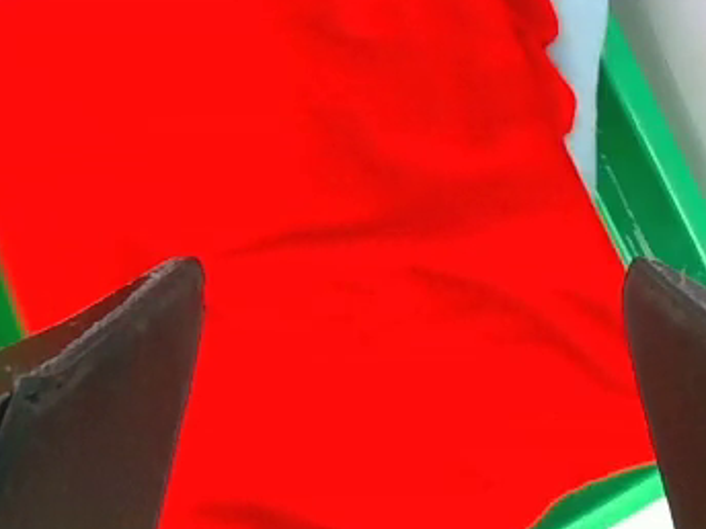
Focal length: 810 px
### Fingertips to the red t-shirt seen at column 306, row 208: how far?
84 mm.

